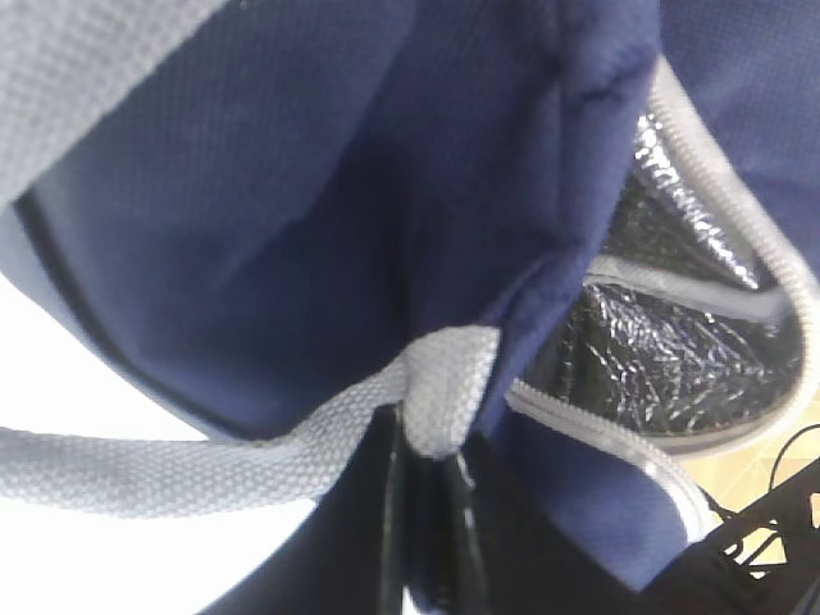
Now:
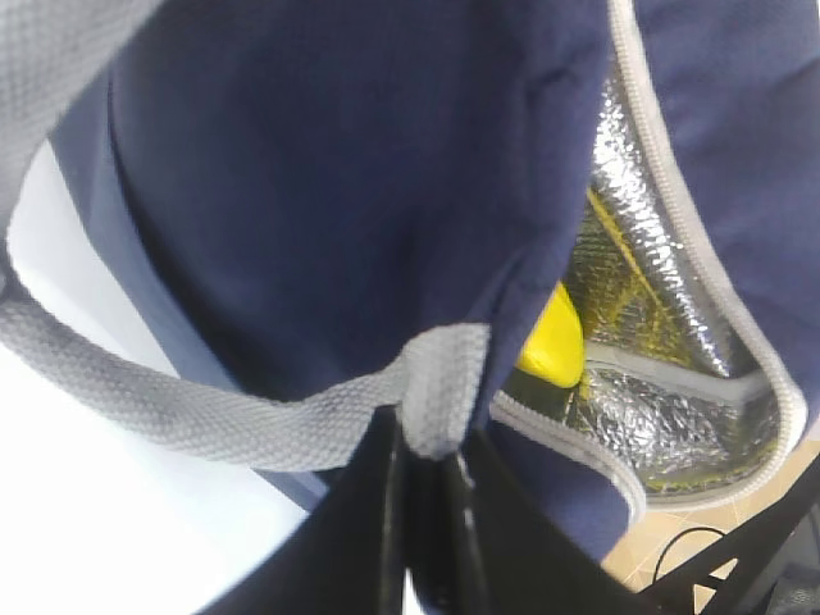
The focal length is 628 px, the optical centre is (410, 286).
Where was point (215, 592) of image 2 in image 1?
[210, 592]
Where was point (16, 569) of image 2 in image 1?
out of view
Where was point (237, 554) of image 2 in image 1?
[226, 551]
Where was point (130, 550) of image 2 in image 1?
[102, 565]
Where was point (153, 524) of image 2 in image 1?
[121, 535]
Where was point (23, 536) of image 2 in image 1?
out of view
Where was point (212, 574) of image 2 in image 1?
[201, 575]
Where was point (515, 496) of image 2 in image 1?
on the gripper
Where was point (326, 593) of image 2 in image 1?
on the gripper
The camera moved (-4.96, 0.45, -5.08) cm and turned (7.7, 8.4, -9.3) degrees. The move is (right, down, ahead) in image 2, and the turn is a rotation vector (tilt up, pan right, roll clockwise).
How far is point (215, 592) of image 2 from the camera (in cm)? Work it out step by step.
Match in image 1: (210, 592)
Lens distortion: small
Without the rotation = (210, 592) rotated by (-7.7, -8.4, 9.3) degrees = (19, 680)
Disparity in x = 19 - 215 = -196 px
Pixels from centre = 19 - 410 = -391 px
Depth = (focal length * move right - pixels from centre * move ahead) / disparity = (628 * (-4.96) - (-391) * (-5.08)) / (-196) = (-3114.88 - 1986.28) / (-196) = -5101.16 / (-196) = 26.0 cm
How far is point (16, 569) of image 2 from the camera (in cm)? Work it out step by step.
Match in image 1: out of view, so can't triangulate
Depth by eye: about 22.4 cm
